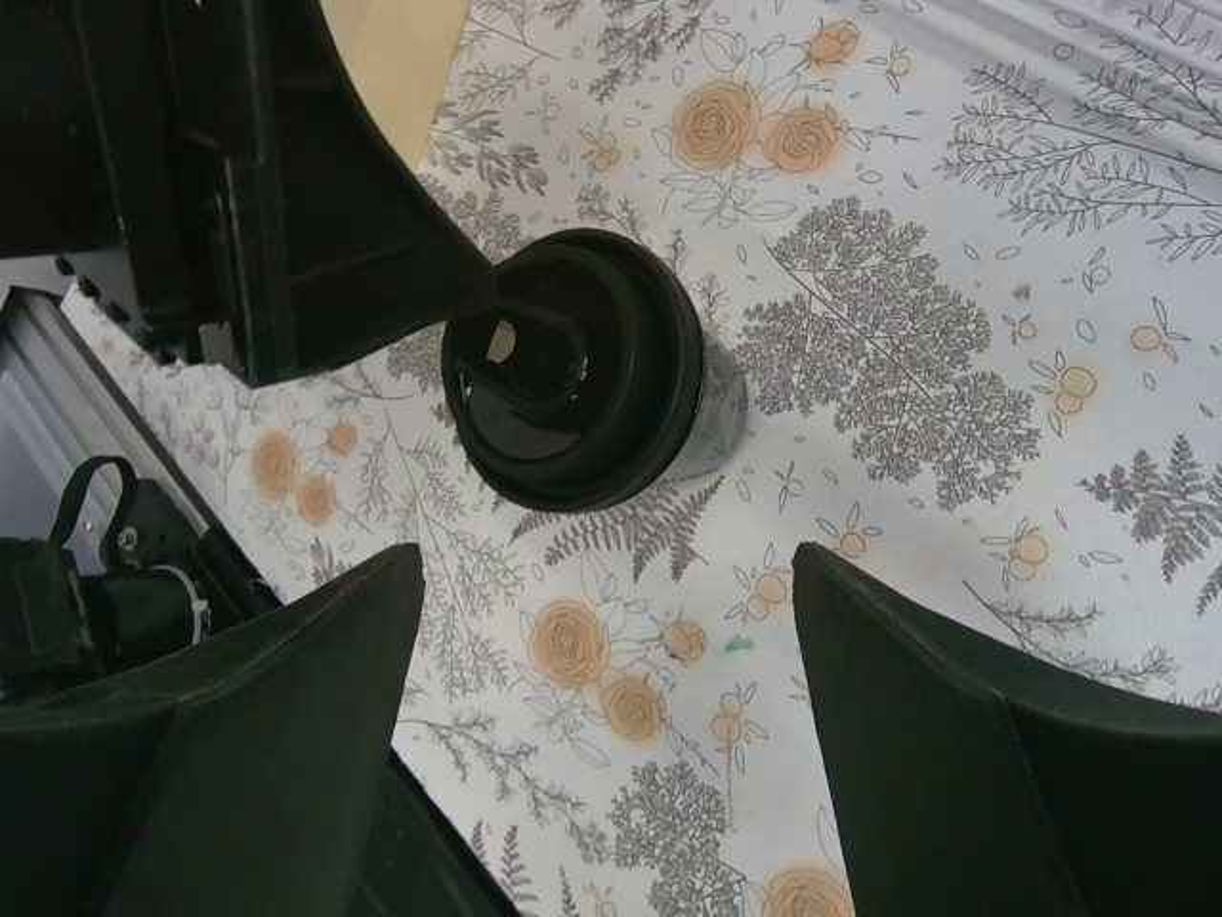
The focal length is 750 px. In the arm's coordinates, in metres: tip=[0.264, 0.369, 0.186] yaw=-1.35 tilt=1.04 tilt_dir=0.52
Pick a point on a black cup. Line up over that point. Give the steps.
Black cup: pixel (592, 390)
Where the gripper would land: (801, 552)
Error right in the picture ≈ -0.031 m
Error up in the picture ≈ 0.047 m
Picture right, in the arm's axes = (cos(yaw), sin(yaw)) = (cos(-1.35), sin(-1.35)) = (0.219, -0.976)
Picture up, in the arm's axes = (-sin(yaw), cos(yaw)) = (0.976, 0.219)
Move = error right · picture right + error up · picture up = -0.031 · (0.219, -0.976) + 0.047 · (0.976, 0.219) = (0.039, 0.041) m
Target = tip + move = (0.264, 0.369) + (0.039, 0.041) = (0.303, 0.410) m
Distance to move = √(0.039² + 0.041²) = 0.057 m
Lined up to begin with (within 0.02 m)? 0.057 ≥ 0.02, so no
